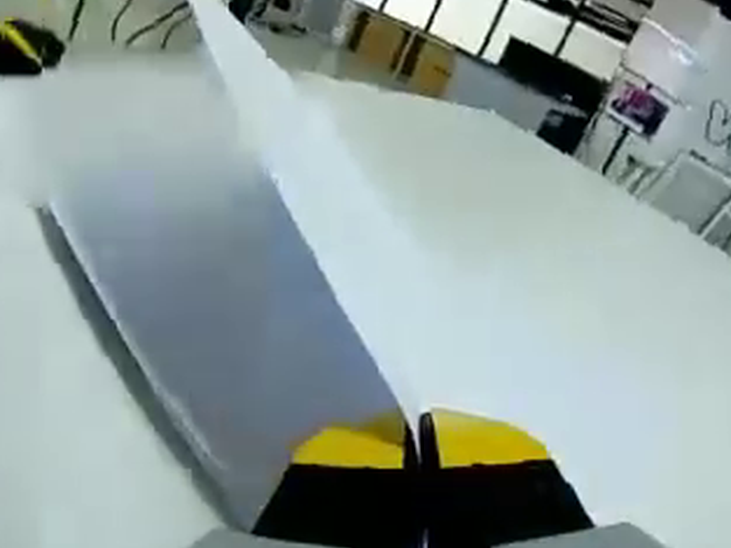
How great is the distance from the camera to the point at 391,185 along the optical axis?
439 millimetres

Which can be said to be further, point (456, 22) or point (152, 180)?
point (456, 22)

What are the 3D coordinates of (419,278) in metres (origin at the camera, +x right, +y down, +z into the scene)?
(0.034, 0.003, 0.313)

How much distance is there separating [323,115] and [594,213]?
0.416 metres

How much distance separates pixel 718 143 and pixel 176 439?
536.3 cm

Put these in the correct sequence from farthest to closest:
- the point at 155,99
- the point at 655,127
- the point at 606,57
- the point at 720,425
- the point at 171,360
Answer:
the point at 606,57 > the point at 655,127 > the point at 155,99 > the point at 720,425 > the point at 171,360

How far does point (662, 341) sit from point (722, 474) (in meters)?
0.158

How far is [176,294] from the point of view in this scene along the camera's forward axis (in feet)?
0.641

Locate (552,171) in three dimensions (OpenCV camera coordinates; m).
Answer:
(0.331, -0.178, 0.815)

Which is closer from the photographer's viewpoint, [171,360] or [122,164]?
[171,360]

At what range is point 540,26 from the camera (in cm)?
474.3

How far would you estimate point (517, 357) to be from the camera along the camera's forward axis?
270 millimetres

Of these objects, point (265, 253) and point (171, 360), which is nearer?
point (171, 360)

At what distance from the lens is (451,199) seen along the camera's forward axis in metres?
0.472

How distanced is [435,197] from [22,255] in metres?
0.358

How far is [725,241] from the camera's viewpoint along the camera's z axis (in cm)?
211.6

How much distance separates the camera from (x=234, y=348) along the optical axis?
0.186 m

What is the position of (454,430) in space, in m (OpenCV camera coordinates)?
(0.018, 0.034, 0.102)

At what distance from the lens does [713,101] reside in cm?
384.0

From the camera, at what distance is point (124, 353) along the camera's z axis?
17.9 cm

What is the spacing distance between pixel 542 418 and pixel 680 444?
0.107 m

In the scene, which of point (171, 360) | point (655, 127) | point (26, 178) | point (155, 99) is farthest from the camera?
point (655, 127)

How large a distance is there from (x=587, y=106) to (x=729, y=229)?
10.103 feet
